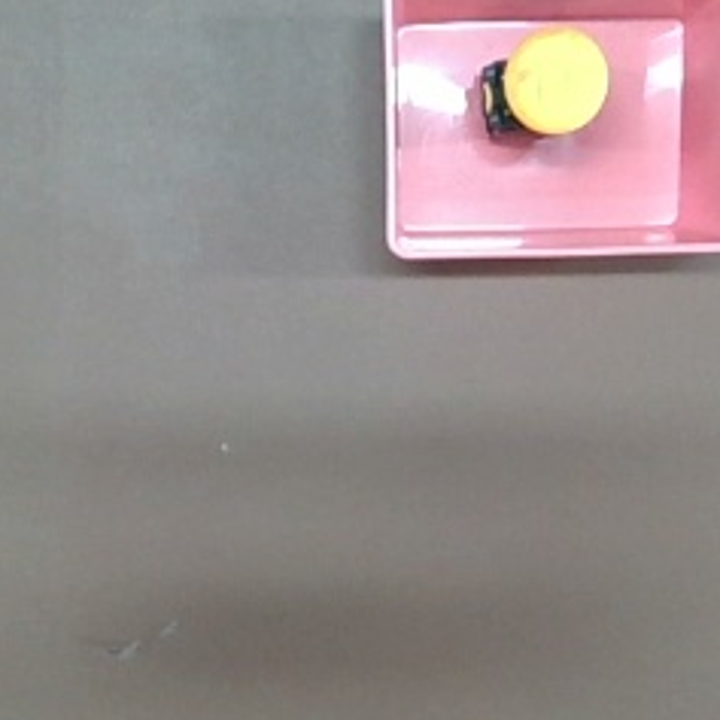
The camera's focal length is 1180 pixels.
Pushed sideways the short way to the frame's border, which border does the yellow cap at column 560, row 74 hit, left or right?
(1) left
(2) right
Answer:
2
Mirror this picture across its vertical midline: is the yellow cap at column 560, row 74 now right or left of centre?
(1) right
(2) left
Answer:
2
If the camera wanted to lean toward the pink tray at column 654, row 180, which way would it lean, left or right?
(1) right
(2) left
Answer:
1
